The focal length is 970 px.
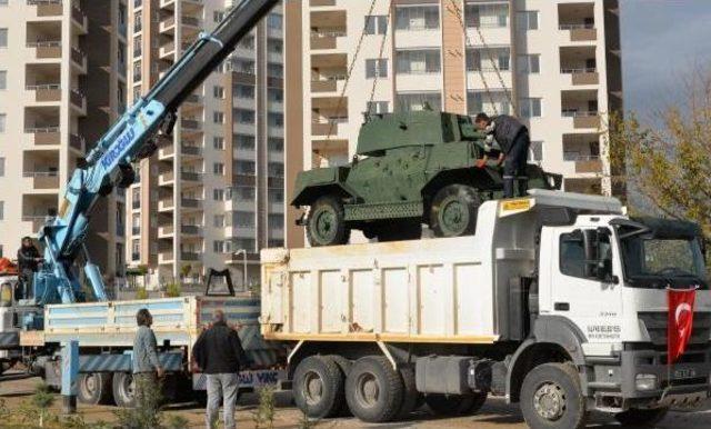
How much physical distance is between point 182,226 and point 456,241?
66.0 metres

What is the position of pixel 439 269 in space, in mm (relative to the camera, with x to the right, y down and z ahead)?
(1104, 724, 12758)

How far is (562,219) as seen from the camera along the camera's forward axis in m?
12.0

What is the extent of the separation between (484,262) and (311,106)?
42.3 m

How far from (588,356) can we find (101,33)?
5123cm

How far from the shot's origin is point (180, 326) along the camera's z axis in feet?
47.9

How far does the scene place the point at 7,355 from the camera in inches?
741

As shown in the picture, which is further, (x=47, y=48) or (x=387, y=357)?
(x=47, y=48)

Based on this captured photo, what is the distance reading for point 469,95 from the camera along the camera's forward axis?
168ft

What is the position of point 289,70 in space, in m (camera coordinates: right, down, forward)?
(-4.07, -8.85, 59.66)

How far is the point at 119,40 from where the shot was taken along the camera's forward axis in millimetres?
59625

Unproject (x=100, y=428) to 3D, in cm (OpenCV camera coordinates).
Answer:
(-276, 232, 1051)

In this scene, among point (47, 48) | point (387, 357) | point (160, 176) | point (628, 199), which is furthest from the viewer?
point (160, 176)

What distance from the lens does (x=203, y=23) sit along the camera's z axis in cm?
7988

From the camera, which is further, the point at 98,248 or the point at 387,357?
the point at 98,248

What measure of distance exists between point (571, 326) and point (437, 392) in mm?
2219

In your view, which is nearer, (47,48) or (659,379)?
(659,379)

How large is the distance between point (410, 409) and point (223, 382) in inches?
125

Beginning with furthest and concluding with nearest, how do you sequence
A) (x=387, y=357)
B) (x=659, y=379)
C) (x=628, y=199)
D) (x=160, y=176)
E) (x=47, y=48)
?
(x=160, y=176), (x=47, y=48), (x=628, y=199), (x=387, y=357), (x=659, y=379)

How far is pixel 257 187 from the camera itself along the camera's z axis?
261 ft

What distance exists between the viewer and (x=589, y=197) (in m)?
13.1

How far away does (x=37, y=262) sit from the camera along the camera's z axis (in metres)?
19.6

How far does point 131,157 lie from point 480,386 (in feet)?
30.3
